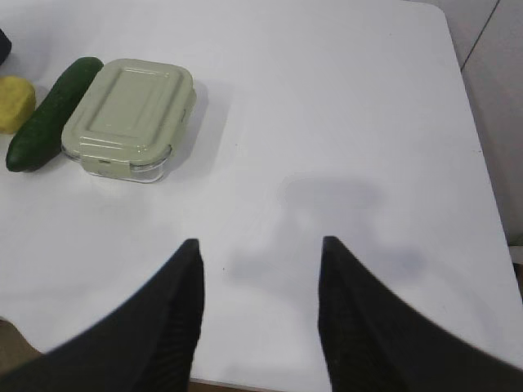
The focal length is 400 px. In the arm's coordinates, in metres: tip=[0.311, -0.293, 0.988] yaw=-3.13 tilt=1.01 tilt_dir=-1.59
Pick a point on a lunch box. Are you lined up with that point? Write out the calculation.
Lunch box: at (129, 117)
Going straight down, the gripper lands at: (242, 375)
Gap right in the picture ≈ -0.111 m
Gap up in the picture ≈ 0.221 m
Picture right, in the arm's axes = (cos(yaw), sin(yaw)) = (cos(-3.13), sin(-3.13)) = (-1.000, -0.012)
Picture up, in the arm's axes = (-sin(yaw), cos(yaw)) = (0.012, -1.000)
Move = gap right · picture right + gap up · picture up = -0.111 · (-1.000, -0.012) + 0.221 · (0.012, -1.000) = (0.114, -0.220) m
Goal = tip + move = (0.311, -0.293) + (0.114, -0.220) = (0.425, -0.513) m
Length of the move = √(0.114² + (-0.220)²) = 0.248 m
Lined up (within 0.02 m)? 0.248 ≥ 0.02, so no
